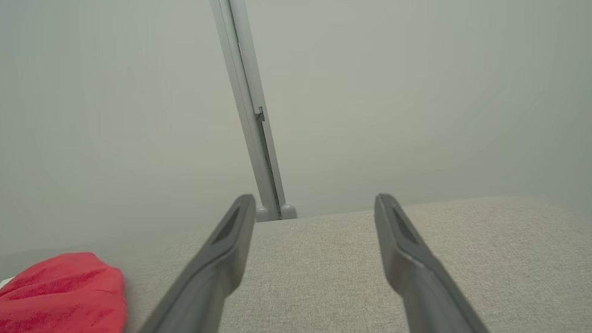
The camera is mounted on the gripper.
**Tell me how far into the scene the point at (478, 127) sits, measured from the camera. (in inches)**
roughly 25.8 in

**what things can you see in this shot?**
red cloth-like item, speckled surface, pale panels, metal post, gripper fingers

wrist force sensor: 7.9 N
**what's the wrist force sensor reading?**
the wrist force sensor reads 7.9 N.

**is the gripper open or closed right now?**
open

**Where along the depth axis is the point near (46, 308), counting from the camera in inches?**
roughly 10.4 in

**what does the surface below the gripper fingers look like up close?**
it's a beige-grey surface with a fine speckled texture.

